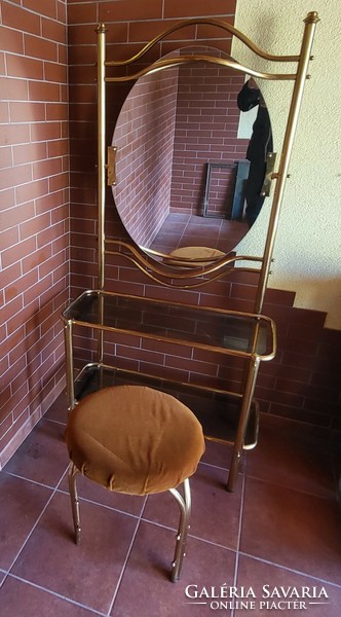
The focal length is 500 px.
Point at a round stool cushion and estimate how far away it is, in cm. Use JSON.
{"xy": [134, 439], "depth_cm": 123.5}
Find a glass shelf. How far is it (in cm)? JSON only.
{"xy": [176, 323], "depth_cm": 161.2}
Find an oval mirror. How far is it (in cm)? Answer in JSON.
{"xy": [190, 158], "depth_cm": 153.9}
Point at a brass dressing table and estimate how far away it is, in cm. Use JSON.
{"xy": [182, 276], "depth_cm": 163.9}
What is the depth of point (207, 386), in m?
1.86
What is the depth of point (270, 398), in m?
1.84
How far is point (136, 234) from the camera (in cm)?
166.1
